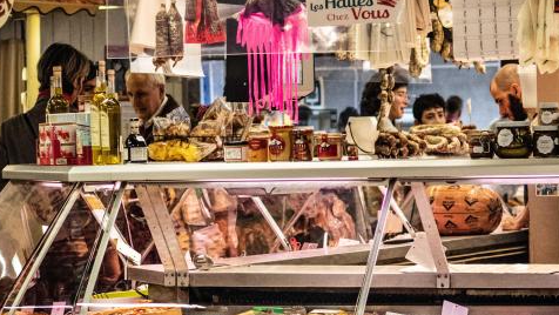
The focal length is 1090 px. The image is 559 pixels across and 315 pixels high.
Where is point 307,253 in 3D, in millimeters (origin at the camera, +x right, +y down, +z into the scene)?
(138, 478, 5435)

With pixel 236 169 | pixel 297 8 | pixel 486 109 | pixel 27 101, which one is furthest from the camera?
pixel 486 109

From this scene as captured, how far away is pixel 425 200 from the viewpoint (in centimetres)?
453

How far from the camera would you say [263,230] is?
17.9ft

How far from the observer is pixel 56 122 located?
4957 mm

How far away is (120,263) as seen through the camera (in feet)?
16.4

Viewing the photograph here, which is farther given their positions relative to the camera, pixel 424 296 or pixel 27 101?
pixel 27 101

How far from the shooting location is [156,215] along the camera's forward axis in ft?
16.3

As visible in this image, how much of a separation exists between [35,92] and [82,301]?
7089mm

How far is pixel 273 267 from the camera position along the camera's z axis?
5.05m

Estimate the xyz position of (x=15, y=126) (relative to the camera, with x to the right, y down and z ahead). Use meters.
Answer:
(-1.56, -0.18, 6.50)

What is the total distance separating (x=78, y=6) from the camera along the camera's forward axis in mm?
10290

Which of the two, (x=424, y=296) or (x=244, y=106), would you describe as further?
(x=244, y=106)

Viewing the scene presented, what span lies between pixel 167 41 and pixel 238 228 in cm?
101

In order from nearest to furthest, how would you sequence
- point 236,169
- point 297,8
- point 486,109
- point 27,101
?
point 236,169
point 297,8
point 27,101
point 486,109

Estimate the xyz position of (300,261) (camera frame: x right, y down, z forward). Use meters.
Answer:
(0.10, 0.50, 5.26)

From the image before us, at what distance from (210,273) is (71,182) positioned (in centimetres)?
75

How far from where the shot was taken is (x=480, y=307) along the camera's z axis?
457cm

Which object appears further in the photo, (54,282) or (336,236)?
(336,236)

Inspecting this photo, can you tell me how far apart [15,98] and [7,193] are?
660 centimetres

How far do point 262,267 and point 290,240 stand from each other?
473mm

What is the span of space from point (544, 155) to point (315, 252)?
1550mm

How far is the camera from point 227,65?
6.81 meters
